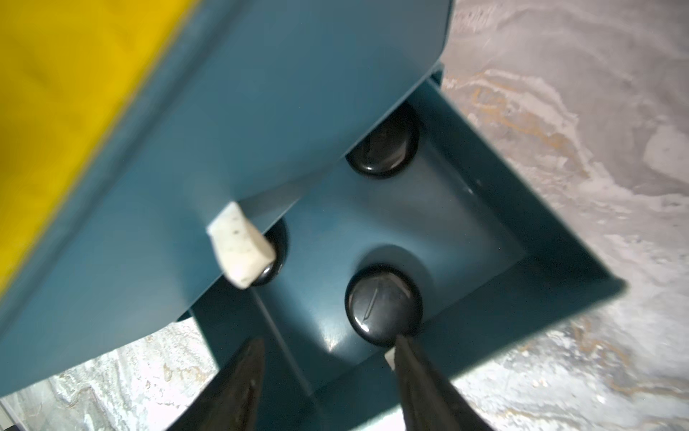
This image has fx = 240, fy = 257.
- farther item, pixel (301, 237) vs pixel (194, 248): Pixel (301, 237).
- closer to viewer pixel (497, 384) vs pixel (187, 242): Pixel (187, 242).
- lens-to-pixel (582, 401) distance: 134 mm.
